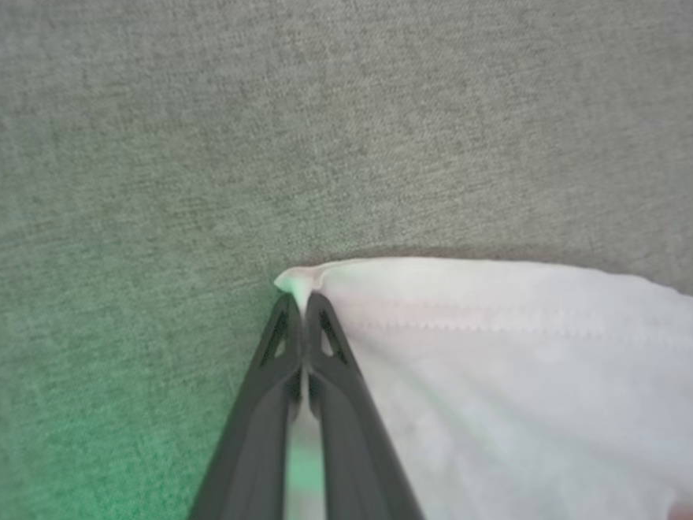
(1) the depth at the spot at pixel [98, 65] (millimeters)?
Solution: 84 mm
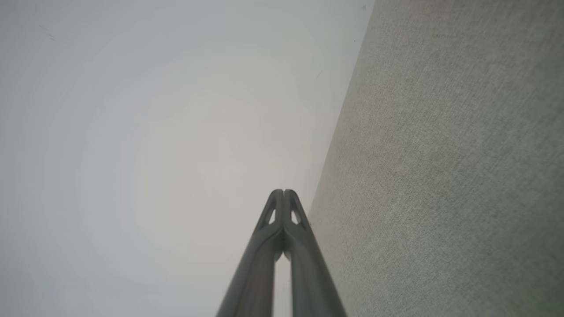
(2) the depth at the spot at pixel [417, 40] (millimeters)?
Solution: 184 mm
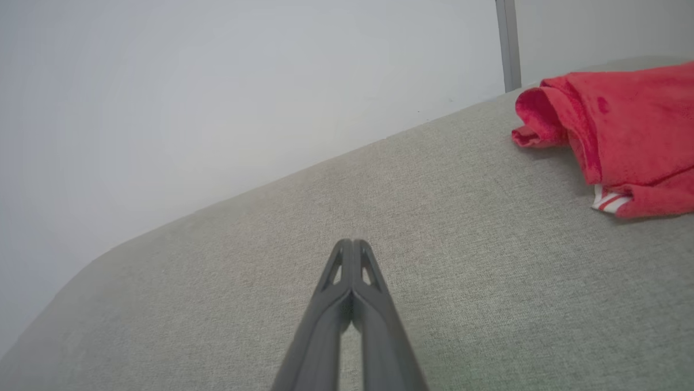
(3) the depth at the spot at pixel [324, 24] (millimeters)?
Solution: 492 mm
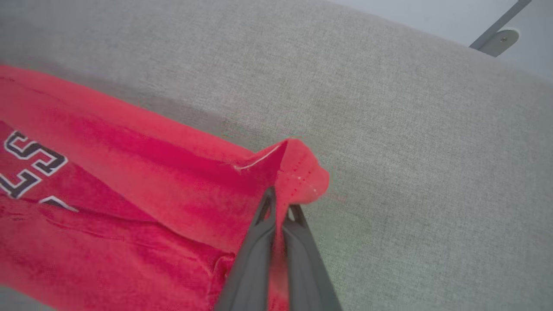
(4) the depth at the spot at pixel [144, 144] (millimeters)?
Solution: 163 mm
